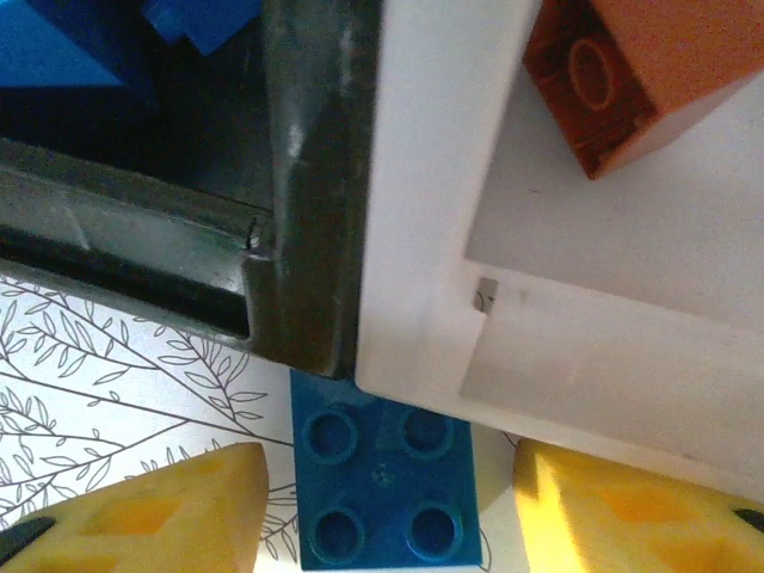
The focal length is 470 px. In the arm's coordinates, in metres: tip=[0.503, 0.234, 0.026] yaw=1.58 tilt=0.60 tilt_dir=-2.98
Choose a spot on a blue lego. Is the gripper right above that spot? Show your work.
Blue lego: pixel (386, 470)
Going straight down, the gripper lands at: (391, 463)
Offset right in the image ≈ 0.000 m
Offset up in the image ≈ 0.002 m
Image right, in the arm's axes = (cos(yaw), sin(yaw)) = (cos(1.58), sin(1.58)) = (-0.009, 1.000)
Image up, in the arm's axes = (-sin(yaw), cos(yaw)) = (-1.000, -0.009)
Move = offset right × image right + offset up × image up = 0.000 × (-0.009, 1.000) + 0.002 × (-1.000, -0.009) = (-0.002, 0.000) m
Goal = tip + move = (0.503, 0.234) + (-0.002, 0.000) = (0.501, 0.234) m
Length of the move = √((-0.002)² + 0.000²) = 0.002 m
Lined up (within 0.02 m)? 0.002 < 0.02, so yes
